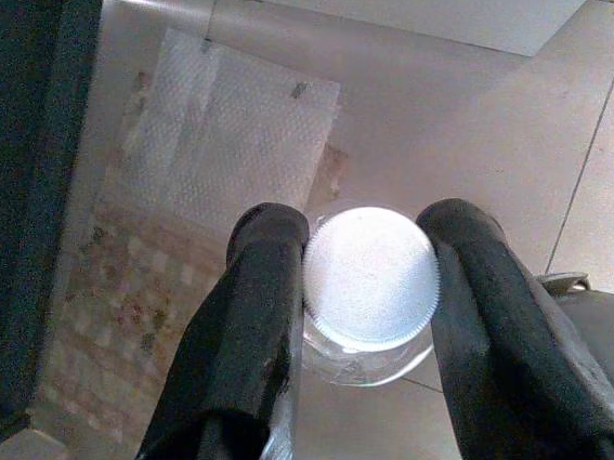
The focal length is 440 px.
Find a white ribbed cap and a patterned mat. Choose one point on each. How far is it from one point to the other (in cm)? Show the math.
White ribbed cap: pixel (370, 274), depth: about 8.5 cm
Patterned mat: pixel (114, 322), depth: about 78.6 cm
Difference in the image plane: about 45.1 cm
Depth difference = 78.6 - 8.5 = 70.1 cm
Total distance = sqrt(difference in the image plane^2 + depth difference^2) = sqrt(45.1^2 + 70.1^2) = 83.4 cm
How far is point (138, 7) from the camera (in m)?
0.723
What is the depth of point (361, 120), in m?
0.663
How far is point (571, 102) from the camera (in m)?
0.606
